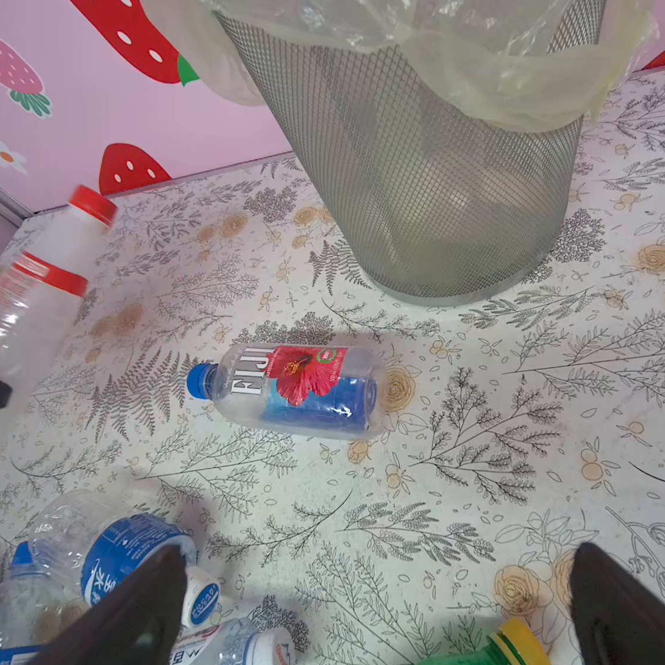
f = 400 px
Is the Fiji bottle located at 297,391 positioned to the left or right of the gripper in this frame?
left
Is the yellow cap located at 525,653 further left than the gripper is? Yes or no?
no
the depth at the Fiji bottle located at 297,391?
0.294 metres
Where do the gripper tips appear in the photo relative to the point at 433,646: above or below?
above
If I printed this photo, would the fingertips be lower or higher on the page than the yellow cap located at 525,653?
higher
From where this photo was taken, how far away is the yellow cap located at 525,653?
0.217 metres
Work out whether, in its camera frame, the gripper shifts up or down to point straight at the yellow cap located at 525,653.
down
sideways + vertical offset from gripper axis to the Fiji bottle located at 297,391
left 0.062 metres / down 0.071 metres
